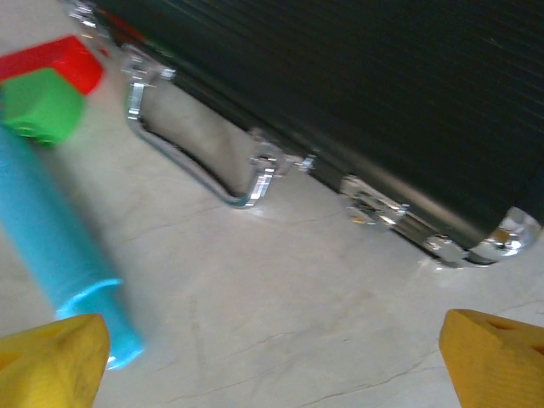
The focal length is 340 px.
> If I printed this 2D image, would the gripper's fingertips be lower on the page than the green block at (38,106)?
Yes.
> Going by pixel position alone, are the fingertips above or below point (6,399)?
Above.
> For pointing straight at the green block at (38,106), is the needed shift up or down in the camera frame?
Up.
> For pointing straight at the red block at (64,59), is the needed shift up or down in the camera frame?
Up.
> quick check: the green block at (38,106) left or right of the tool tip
Left.
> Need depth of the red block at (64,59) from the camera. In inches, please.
7.7 inches.
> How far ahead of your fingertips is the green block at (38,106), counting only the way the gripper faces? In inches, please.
5.0 inches.
